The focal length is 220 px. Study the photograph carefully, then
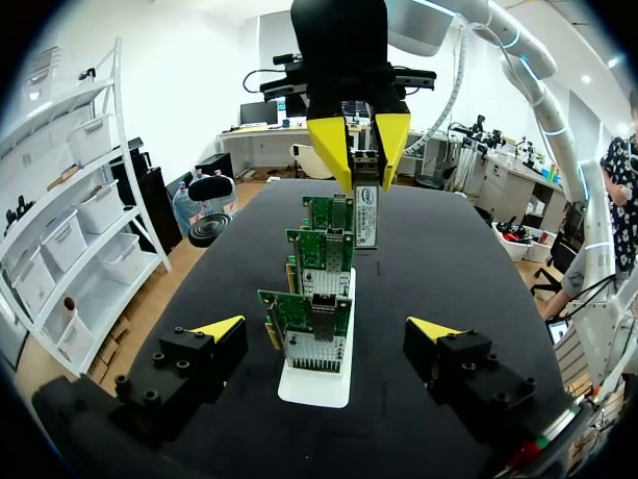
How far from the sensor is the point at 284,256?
407 millimetres

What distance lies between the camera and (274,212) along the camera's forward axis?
545mm

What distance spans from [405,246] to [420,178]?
5.943 feet

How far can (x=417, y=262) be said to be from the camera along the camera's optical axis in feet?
1.255

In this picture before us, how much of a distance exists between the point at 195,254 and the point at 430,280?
1.771 m

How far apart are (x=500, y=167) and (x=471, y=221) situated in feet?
4.986

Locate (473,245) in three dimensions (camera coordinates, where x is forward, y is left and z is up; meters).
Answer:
(0.418, -0.357, -0.013)

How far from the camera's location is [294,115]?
2.502 meters

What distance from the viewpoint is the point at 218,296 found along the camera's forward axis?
326mm

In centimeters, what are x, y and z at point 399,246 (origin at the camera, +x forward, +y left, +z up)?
(42.4, -16.3, -1.4)

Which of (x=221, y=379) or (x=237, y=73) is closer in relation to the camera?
(x=221, y=379)

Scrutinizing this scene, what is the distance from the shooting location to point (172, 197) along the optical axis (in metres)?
1.830

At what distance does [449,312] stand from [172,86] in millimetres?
2734

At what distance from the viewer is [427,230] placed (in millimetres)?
468

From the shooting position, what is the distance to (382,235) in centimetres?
45.6

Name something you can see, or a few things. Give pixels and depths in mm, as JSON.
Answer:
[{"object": "module", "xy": [366, 209], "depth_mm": 114}]

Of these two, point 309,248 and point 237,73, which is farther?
point 237,73

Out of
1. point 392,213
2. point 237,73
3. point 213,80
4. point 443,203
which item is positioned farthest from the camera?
point 237,73
